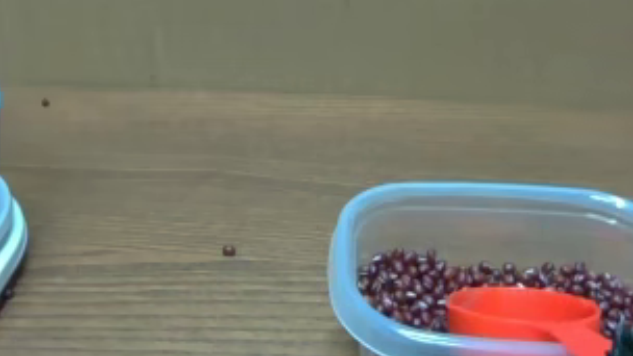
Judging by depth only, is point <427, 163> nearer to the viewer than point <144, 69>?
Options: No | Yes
Yes
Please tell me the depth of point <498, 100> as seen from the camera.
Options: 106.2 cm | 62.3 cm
62.3 cm
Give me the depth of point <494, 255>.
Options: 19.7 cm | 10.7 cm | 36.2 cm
36.2 cm
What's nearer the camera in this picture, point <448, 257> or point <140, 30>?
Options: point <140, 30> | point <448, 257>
point <448, 257>
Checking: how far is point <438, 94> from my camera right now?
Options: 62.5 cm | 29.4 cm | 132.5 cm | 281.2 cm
62.5 cm
